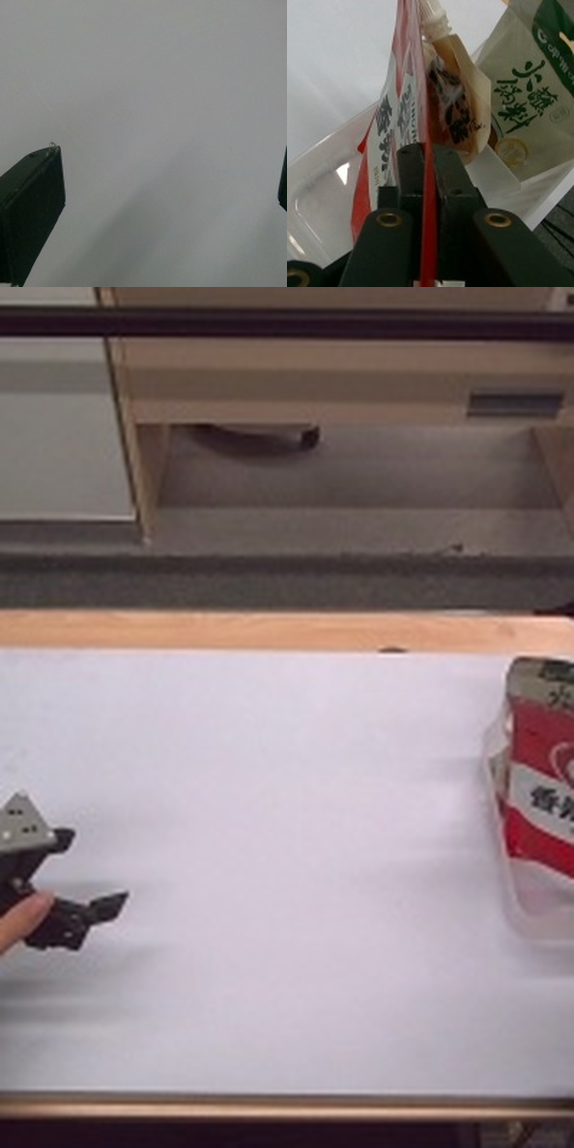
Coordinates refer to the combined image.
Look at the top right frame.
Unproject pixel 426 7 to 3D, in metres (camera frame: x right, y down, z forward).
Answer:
(-0.002, -0.075, 0.175)

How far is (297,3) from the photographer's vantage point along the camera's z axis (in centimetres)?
33.7

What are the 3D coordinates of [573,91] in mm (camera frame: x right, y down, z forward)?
(100, -37, 233)

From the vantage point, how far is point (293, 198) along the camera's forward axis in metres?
0.27

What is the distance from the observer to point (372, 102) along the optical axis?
0.32 m

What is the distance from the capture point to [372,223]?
0.07 metres

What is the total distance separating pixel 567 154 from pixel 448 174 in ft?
0.64

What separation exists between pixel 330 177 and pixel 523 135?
176 millimetres

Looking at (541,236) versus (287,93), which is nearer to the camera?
(287,93)

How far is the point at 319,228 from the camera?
0.873 feet

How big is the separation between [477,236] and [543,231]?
1079 millimetres

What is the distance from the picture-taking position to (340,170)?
289 mm

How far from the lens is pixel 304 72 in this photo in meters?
0.31

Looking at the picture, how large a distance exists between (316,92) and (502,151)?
0.626 feet

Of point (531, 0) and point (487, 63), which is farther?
point (487, 63)

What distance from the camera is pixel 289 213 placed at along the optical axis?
0.861 ft

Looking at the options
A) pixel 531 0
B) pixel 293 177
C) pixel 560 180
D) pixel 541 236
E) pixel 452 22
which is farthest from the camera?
pixel 541 236
